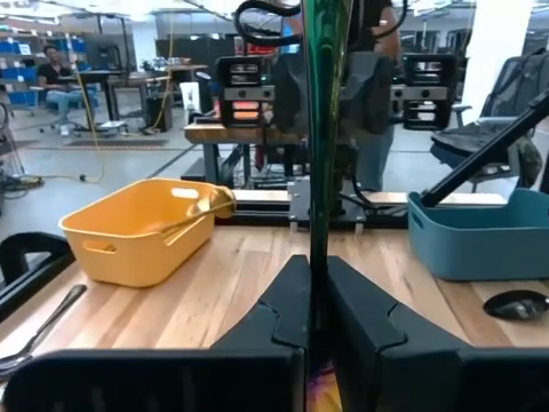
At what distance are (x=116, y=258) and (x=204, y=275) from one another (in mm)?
113

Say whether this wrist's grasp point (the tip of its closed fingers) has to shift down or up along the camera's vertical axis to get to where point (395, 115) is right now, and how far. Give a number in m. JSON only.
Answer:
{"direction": "up", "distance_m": 0.092}

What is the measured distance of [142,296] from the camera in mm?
456

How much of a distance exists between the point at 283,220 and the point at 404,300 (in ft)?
0.865

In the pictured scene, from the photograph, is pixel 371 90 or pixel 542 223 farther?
pixel 542 223

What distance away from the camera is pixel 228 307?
0.434m

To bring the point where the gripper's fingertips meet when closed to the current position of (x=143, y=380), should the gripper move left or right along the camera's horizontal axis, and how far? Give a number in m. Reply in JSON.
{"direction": "left", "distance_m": 0.026}

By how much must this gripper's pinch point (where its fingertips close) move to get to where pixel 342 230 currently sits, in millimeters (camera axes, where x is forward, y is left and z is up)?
(508, -101, -21)

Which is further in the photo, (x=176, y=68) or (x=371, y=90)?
(x=176, y=68)

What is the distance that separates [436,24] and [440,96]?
5.041m

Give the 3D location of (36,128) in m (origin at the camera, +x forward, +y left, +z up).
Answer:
(5.239, 3.333, 1.078)

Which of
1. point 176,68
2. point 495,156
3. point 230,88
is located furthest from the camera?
point 176,68

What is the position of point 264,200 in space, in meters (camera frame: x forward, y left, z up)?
(0.719, 0.018, 0.010)

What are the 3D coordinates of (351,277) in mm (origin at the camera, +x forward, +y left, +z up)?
(87, -18, -17)

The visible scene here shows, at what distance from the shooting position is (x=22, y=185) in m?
3.547

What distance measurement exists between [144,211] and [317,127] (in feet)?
1.904

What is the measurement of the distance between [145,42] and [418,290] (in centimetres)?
547.0

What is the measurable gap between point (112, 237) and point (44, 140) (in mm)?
5678

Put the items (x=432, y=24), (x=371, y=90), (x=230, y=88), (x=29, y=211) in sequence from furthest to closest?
1. (x=432, y=24)
2. (x=29, y=211)
3. (x=230, y=88)
4. (x=371, y=90)

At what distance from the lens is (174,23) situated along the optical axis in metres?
4.936

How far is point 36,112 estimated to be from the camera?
522.3cm

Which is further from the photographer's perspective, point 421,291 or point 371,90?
point 421,291

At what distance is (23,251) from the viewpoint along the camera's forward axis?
0.524 meters

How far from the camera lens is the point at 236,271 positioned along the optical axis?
505 mm

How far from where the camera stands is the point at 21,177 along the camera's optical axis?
3.549m

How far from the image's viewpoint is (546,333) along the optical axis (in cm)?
37.3

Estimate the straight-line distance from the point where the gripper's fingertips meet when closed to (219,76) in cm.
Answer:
23.9
